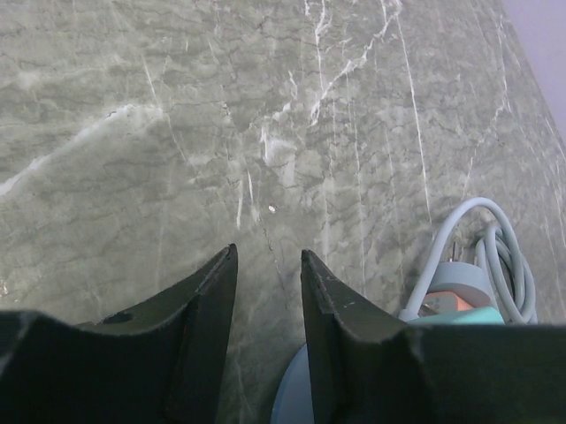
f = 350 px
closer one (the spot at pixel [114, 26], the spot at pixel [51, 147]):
The spot at pixel [51, 147].
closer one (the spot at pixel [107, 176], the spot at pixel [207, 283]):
The spot at pixel [207, 283].
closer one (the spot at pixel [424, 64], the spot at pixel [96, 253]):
The spot at pixel [96, 253].
